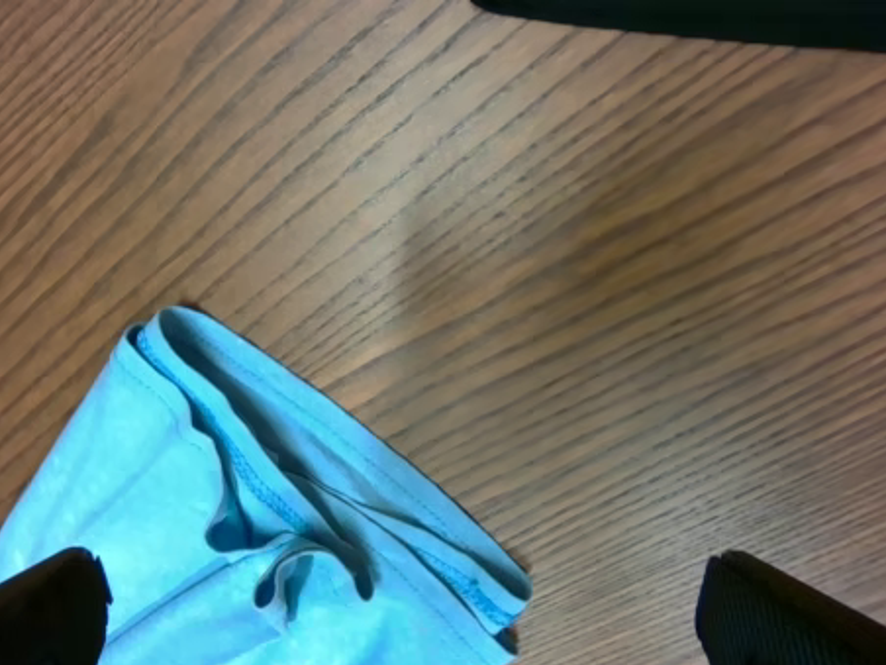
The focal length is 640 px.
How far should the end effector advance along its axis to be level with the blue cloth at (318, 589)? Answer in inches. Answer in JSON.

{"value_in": 4.5}

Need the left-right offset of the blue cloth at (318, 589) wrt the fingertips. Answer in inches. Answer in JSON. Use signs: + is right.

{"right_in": -1.3}

